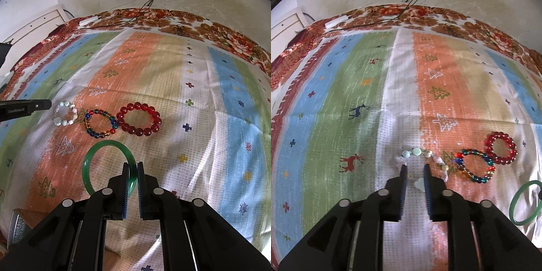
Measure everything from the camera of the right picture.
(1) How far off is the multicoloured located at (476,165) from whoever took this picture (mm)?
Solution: 172 millimetres
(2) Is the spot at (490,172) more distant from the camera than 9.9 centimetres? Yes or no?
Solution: yes
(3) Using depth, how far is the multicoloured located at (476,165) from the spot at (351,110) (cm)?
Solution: 21.7 centimetres
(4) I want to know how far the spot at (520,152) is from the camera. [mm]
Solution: 182 millimetres
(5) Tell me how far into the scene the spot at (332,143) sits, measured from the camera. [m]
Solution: 0.170 metres
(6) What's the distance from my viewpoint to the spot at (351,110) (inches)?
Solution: 7.8 inches
